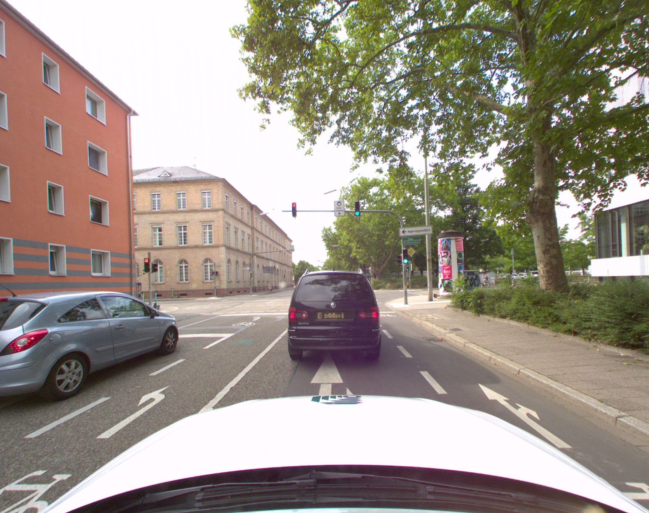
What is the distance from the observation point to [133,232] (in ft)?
63.7

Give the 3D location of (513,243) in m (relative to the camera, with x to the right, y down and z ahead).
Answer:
(7.12, -0.46, 11.35)

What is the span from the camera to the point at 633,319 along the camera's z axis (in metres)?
4.87

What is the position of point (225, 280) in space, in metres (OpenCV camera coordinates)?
(-11.53, 2.82, 35.80)

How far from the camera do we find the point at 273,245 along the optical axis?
2494 inches

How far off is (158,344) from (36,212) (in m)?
11.9

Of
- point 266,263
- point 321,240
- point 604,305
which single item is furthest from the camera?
point 321,240

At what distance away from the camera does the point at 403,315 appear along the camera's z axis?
12.7 meters

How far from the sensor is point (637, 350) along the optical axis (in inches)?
188

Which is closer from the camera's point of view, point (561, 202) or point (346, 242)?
point (561, 202)

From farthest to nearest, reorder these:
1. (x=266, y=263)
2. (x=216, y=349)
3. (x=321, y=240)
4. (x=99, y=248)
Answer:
1. (x=321, y=240)
2. (x=266, y=263)
3. (x=99, y=248)
4. (x=216, y=349)

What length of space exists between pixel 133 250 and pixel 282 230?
175 ft

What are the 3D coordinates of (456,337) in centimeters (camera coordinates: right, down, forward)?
(324, 197, 727)

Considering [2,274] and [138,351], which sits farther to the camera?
[2,274]

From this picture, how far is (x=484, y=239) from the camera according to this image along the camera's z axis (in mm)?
37564

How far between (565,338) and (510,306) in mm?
2042

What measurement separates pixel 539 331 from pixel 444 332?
85.3 inches

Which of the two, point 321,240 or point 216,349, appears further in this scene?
point 321,240

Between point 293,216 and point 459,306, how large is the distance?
33.4 ft

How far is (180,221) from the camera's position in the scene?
36.4m

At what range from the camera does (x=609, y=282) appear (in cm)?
640

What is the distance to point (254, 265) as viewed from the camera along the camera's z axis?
1897 inches

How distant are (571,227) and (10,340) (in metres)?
51.8
